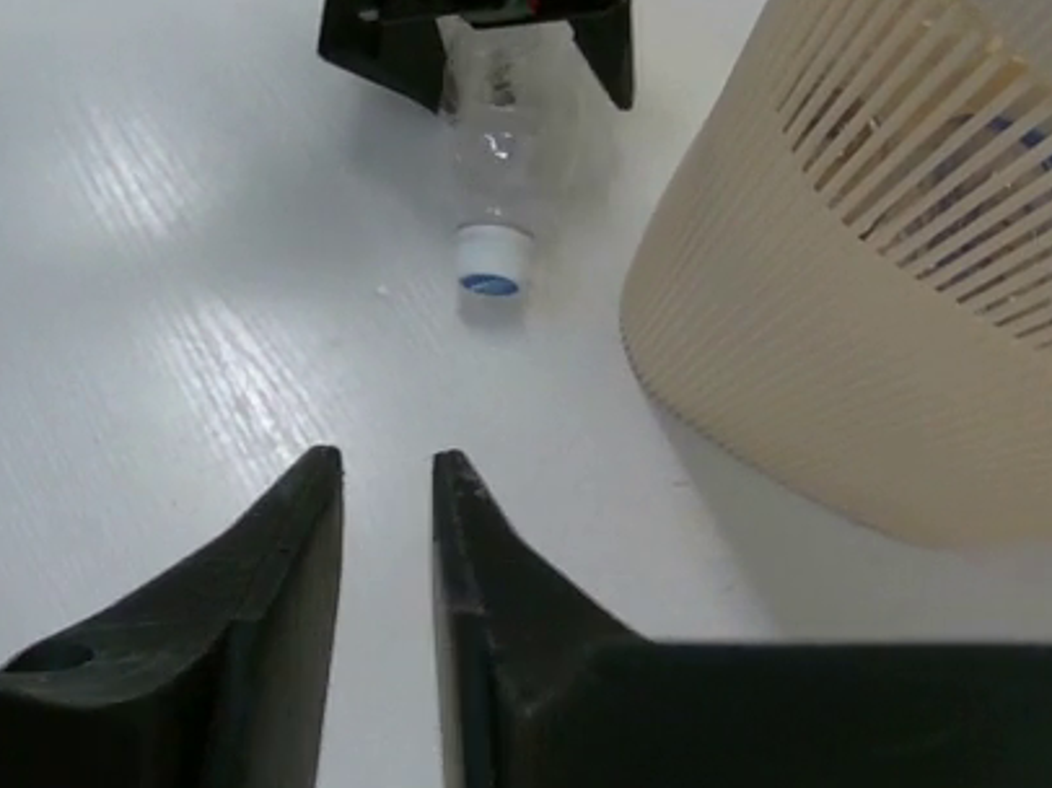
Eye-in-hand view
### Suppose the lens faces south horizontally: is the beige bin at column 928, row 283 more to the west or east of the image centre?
west

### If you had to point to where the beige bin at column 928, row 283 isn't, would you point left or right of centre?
left

